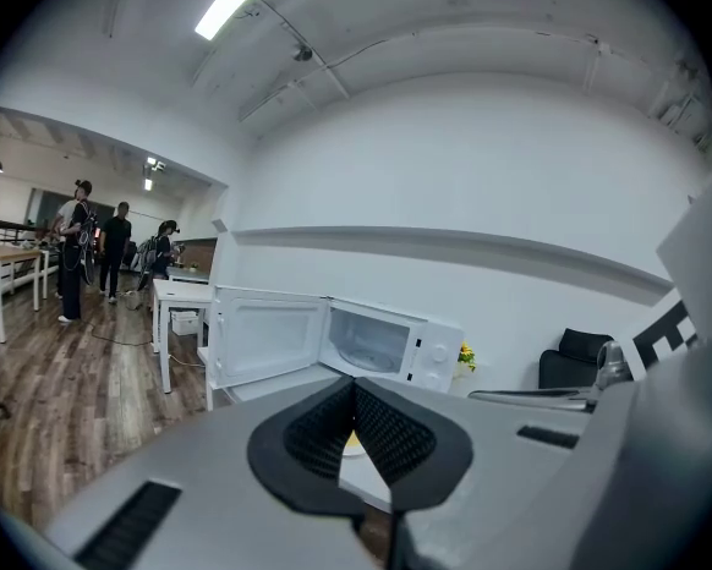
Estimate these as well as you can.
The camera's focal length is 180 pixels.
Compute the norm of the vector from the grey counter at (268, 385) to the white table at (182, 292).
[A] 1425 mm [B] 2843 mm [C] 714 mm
A

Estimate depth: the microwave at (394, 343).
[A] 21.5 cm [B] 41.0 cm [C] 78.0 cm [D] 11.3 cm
C

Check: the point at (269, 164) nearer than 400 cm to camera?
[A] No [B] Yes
B

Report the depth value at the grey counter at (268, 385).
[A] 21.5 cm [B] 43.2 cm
B

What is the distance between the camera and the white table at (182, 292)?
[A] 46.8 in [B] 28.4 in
A

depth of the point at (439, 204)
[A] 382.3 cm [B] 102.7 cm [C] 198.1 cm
B

